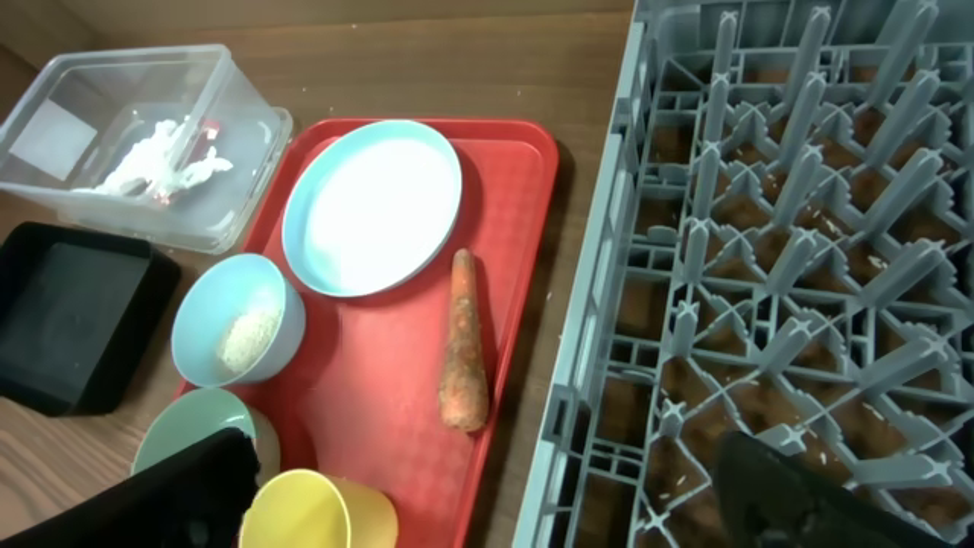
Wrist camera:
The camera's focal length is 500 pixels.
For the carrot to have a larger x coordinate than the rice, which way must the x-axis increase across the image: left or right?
Right
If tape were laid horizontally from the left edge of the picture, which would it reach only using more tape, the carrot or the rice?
The carrot
